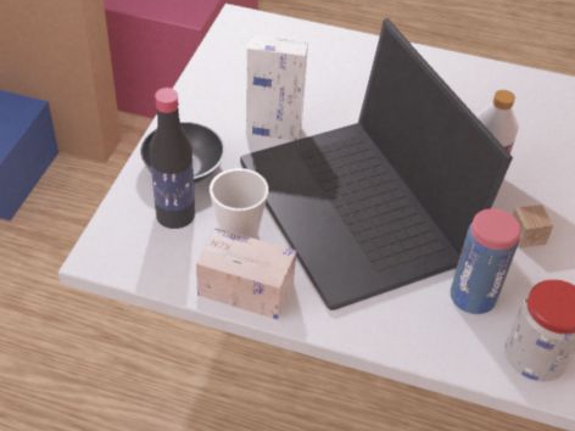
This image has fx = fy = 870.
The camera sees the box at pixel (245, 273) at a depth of 1.1 m.
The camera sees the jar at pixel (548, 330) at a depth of 1.1 m.
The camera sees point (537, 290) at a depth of 1.1 m.
